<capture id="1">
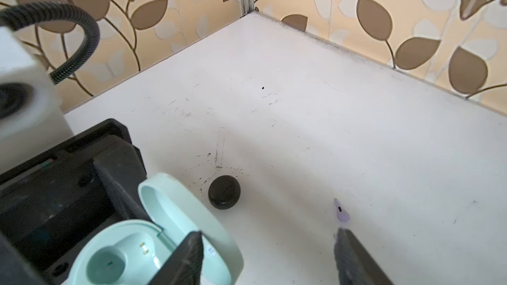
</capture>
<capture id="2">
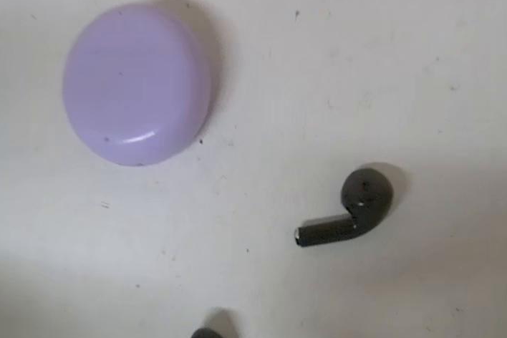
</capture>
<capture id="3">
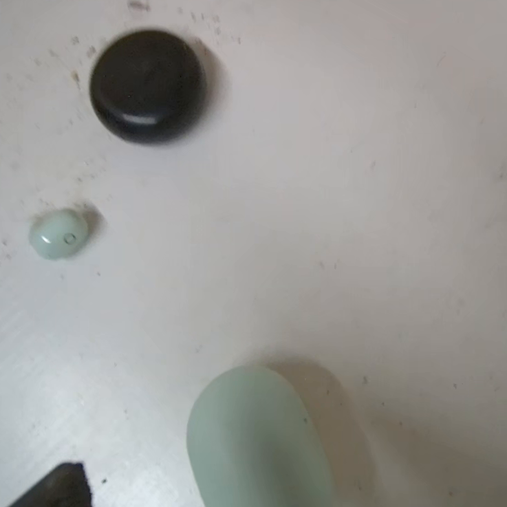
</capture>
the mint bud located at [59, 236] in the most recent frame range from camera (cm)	18
